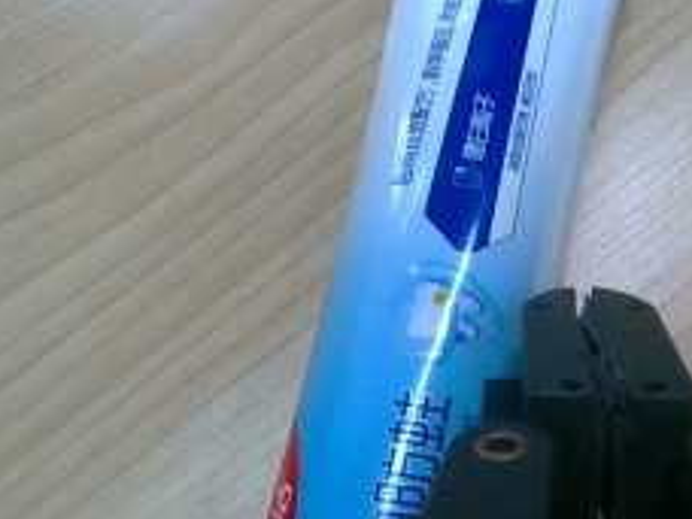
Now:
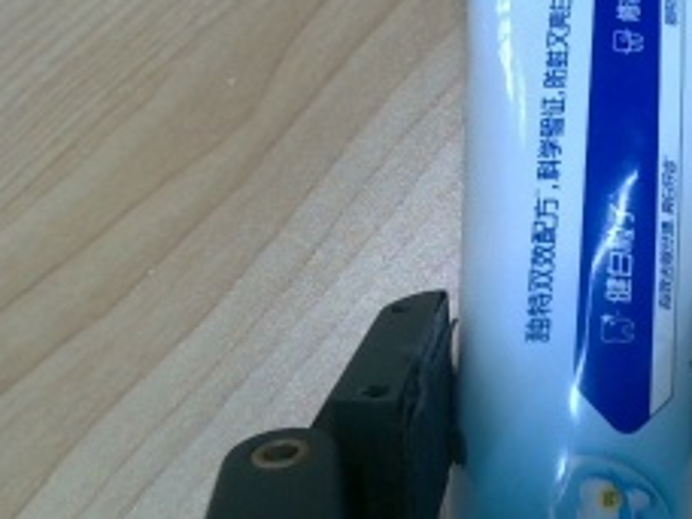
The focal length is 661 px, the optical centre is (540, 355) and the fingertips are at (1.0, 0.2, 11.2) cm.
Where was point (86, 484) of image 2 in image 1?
[0, 337]
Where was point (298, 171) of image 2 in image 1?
[246, 104]
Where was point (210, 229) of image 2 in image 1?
[161, 141]
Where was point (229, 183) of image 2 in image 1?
[184, 108]
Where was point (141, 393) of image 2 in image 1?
[69, 264]
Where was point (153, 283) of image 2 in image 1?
[100, 179]
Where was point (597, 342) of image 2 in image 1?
[447, 183]
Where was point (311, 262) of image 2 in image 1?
[243, 172]
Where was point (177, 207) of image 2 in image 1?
[135, 122]
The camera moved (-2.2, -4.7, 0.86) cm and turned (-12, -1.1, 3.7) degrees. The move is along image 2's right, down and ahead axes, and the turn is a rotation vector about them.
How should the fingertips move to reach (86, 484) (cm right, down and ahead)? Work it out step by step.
Same point in image 1: (0, 337)
Lens distortion: small
With the camera's turn undone = (0, 337) rotated by (12, 1.1, -3.7) degrees = (5, 232)
Disparity in y = 232 − 484 = -252 px
Pixels from centre = 232 − 355 = -123 px
Depth = (focal length × move down − pixels from centre × move ahead) / disparity = (661 × (-4.7) − (-123) × 0.86) / (-252) = (-3106.7 − (-105.78)) / (-252) = -3000.92 / (-252) = 11.9 cm
Right of the camera = (x − centre x) × depth / focal length = (86 − 540) × 11.9 / 661 = -8.2 cm
Down from the camera = (y − centre y) × depth / focal length = (484 − 355) × 11.9 / 661 = 2.3 cm
From the fingertips = (right, down, depth) − fingertips = (-8.2, 2.3, 11.9) − (1.0, 0.2, 11.2) = (-9.2, 2.1, 0.7) cm
Between the fingers? no
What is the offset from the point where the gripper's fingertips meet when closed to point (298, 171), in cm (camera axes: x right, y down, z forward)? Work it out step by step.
Same point in image 1: (246, 104)
Lens distortion: small
With the camera's turn undone = (246, 104) rotated by (12, 1.1, -3.7) degrees = (209, -45)
Disparity in y = -45 − 171 = -216 px
Pixels from centre = -45 − 355 = -400 px
Depth = (focal length × move down − pixels from centre × move ahead) / disparity = (661 × (-4.7) − (-400) × 0.86) / (-216) = (-3106.7 − (-344)) / (-216) = -2762.7 / (-216) = 12.8 cm
Right of the camera = (x − centre x) × depth / focal length = (298 − 540) × 12.8 / 661 = -4.7 cm
Down from the camera = (y − centre y) × depth / focal length = (171 − 355) × 12.8 / 661 = -3.6 cm
From the fingertips = (right, down, depth) − fingertips = (-4.7, -3.6, 12.8) − (1.0, 0.2, 11.2) = (-5.7, -3.8, 1.6) cm
Between the fingers? no
